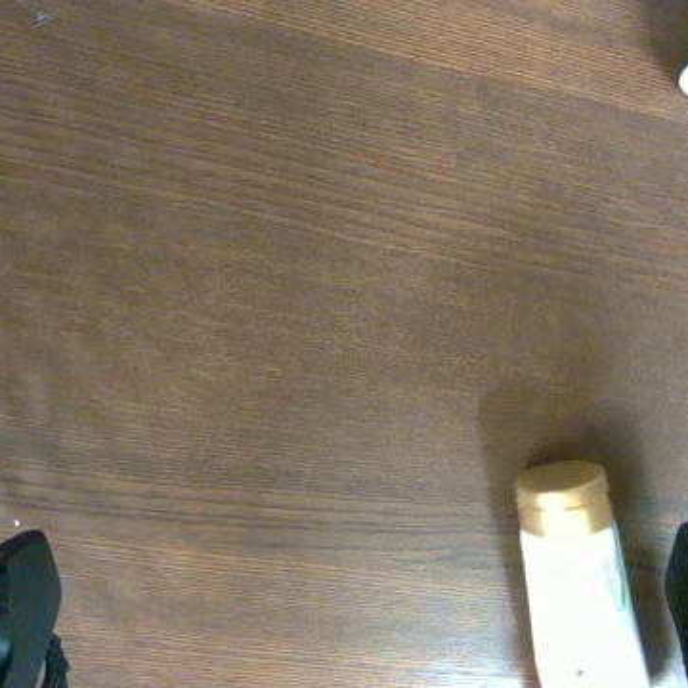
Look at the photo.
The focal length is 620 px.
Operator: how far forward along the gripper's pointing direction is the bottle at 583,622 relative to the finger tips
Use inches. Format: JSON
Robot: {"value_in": 6.9}
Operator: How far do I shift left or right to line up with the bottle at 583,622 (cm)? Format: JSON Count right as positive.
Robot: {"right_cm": 12.5}
